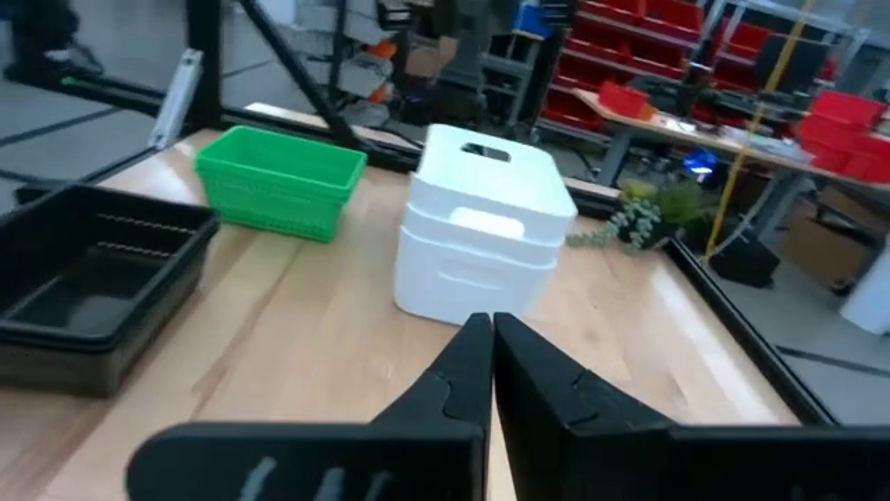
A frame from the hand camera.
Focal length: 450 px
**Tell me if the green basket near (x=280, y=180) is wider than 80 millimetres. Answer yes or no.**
yes

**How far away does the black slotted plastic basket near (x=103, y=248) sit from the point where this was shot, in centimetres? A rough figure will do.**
roughly 35 centimetres

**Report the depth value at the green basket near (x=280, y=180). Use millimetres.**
roughly 418 millimetres

